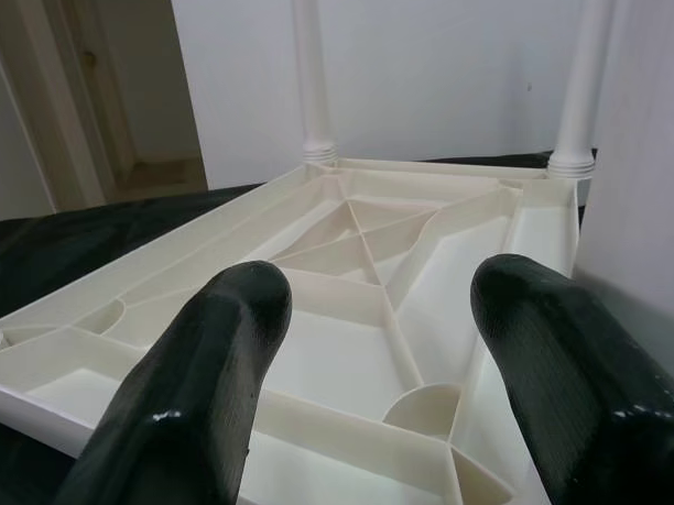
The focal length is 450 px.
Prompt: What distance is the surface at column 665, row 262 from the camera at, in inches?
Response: around 3.3 in

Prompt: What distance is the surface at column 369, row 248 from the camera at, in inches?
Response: around 14.1 in

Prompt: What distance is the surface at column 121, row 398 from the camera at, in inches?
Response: around 2.5 in

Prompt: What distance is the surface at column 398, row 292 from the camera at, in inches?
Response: around 11.0 in

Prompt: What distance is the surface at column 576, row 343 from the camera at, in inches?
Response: around 2.6 in

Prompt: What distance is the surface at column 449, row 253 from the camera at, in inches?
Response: around 14.0 in

